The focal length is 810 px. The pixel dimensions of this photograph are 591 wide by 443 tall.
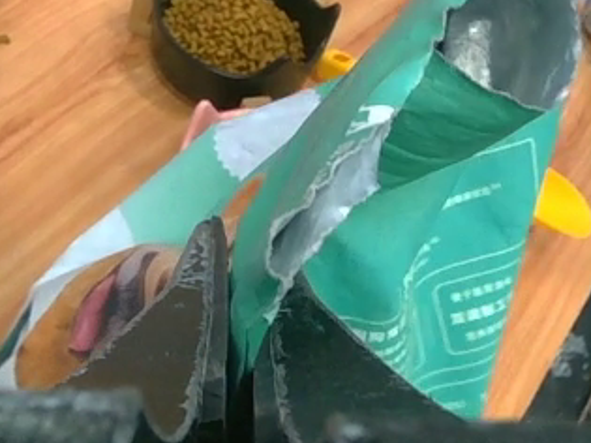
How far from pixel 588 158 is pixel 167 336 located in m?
0.641

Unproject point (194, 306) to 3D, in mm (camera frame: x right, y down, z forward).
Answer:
(-13, 10, 101)

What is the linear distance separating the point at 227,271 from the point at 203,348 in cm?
2.9

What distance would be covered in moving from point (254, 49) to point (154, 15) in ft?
0.242

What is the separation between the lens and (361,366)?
0.086 meters

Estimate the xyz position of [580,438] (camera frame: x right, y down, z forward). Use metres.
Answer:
(0.012, 0.009, 0.035)

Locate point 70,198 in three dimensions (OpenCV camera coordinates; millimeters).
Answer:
(-144, -15, 512)

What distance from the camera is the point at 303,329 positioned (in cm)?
9.7

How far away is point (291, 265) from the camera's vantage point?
0.346 feet

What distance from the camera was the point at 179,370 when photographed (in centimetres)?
8.3

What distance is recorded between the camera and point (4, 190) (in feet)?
1.639

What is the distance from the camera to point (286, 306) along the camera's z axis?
103mm

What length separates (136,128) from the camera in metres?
0.555

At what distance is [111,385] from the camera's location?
0.078m

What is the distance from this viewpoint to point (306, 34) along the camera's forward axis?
599mm
